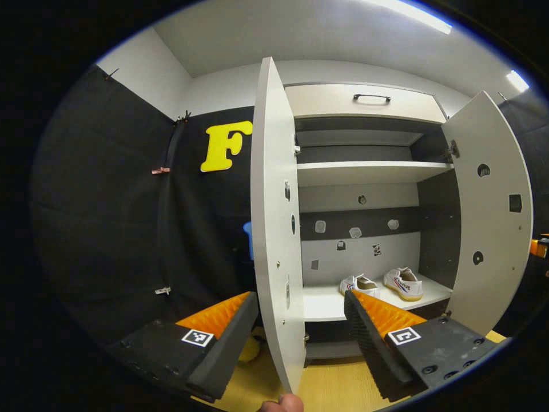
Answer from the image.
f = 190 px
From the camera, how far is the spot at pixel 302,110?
0.449m
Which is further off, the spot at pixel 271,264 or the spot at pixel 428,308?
The spot at pixel 428,308
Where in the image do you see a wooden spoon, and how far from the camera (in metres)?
This photo doesn't show any wooden spoon.
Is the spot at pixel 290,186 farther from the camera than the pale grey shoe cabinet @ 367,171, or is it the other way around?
The pale grey shoe cabinet @ 367,171
